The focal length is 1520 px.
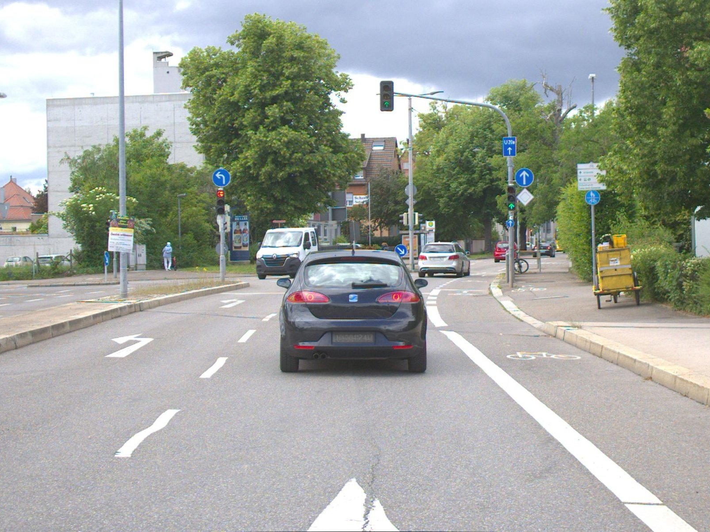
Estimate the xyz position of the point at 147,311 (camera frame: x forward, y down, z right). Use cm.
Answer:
(3208, 95, -437)

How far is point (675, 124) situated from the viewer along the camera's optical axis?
27.5 meters

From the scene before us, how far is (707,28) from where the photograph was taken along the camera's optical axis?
89.1 ft

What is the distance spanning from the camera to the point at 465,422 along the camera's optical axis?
1330 cm

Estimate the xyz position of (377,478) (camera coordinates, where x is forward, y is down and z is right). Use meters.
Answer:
(10.17, 1.41, 0.15)

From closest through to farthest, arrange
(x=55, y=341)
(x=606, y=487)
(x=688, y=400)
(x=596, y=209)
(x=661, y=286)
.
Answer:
(x=606, y=487) → (x=688, y=400) → (x=55, y=341) → (x=661, y=286) → (x=596, y=209)

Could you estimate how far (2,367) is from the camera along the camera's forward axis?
739 inches

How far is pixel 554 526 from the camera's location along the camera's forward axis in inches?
338

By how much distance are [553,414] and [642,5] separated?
15.8 metres

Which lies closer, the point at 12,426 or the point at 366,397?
the point at 12,426

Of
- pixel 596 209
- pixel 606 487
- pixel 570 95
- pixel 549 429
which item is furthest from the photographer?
pixel 570 95

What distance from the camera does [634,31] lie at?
2848cm

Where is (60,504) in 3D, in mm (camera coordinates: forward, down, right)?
(9002, 1404, -1742)

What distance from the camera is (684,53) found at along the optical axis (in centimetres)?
2740

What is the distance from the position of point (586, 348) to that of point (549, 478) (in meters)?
12.4

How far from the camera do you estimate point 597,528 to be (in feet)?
27.5

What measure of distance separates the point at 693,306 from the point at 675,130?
143 inches

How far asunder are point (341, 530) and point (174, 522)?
3.12 feet

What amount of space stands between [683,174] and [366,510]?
19.5 m

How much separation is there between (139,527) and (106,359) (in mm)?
11986

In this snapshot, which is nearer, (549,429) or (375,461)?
(375,461)

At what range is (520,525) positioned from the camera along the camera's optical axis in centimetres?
861

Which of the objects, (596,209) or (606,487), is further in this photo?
(596,209)
